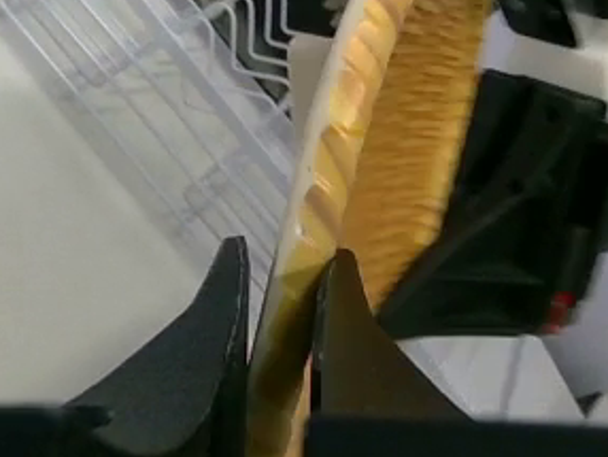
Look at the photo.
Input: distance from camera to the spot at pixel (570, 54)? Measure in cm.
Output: The camera is 34.2 cm from the spot at pixel (570, 54).
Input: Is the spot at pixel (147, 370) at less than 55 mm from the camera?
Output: No.
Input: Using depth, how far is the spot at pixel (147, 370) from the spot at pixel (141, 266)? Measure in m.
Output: It comes to 0.425 m.
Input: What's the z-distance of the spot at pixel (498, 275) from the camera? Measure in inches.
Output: Its depth is about 13.2 in.
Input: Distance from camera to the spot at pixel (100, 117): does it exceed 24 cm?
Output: Yes.
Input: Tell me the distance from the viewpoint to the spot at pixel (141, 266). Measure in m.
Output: Approximately 0.509 m.
